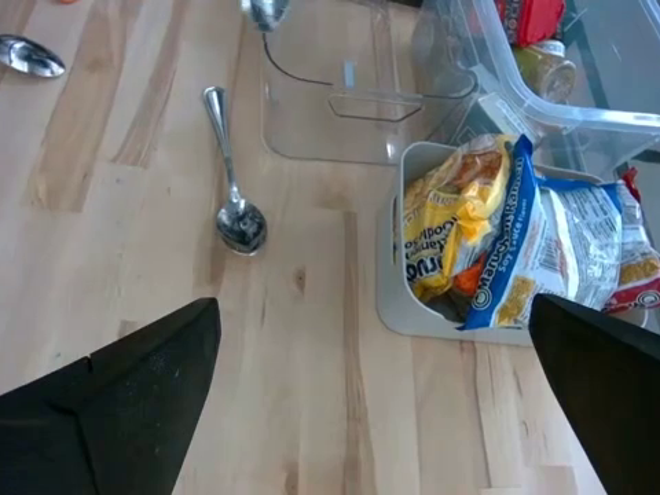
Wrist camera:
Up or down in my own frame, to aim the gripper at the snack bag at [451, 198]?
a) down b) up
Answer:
a)
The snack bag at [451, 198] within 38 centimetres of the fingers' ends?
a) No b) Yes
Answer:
b)
